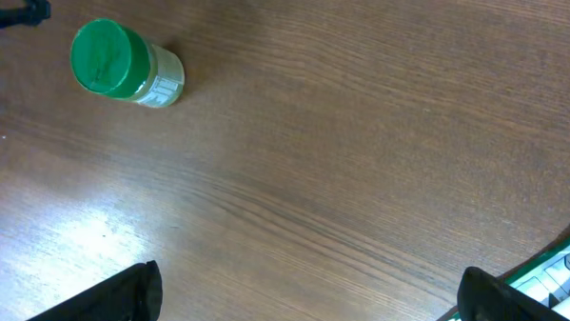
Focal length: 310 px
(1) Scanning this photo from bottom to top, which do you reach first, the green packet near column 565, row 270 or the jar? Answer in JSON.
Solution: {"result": "the green packet"}
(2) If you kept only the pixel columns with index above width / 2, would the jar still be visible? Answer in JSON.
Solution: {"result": "no"}
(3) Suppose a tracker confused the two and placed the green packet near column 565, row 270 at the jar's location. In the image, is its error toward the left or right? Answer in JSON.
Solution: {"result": "left"}
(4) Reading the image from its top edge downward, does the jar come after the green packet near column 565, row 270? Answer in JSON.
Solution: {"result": "no"}
